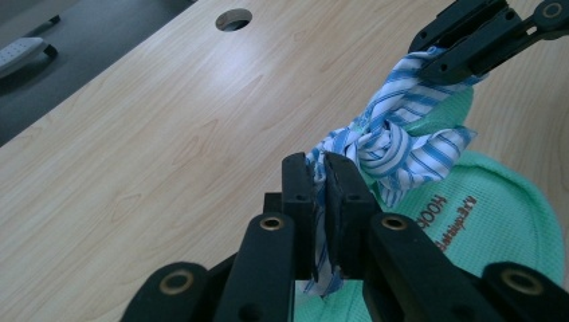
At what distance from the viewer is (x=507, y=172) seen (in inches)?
8.25

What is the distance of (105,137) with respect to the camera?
0.301m

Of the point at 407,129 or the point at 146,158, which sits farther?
the point at 146,158

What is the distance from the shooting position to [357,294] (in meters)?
0.185

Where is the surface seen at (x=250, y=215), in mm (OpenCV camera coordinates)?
(-27, 43, 232)

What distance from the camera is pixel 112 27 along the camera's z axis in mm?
1423

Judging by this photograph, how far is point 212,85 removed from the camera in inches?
12.49

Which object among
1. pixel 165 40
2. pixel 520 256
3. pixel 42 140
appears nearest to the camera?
pixel 520 256

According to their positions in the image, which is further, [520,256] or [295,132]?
[295,132]

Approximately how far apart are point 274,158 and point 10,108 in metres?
1.502

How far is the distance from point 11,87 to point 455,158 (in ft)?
5.759

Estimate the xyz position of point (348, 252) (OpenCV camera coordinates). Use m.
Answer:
(0.017, 0.025, 0.079)

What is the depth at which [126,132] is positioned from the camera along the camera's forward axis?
30.0 cm

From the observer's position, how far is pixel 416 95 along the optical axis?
13.5 centimetres

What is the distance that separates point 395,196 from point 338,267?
0.079 metres

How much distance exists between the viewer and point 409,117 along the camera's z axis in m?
0.138

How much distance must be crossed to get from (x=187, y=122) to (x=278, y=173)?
0.115m
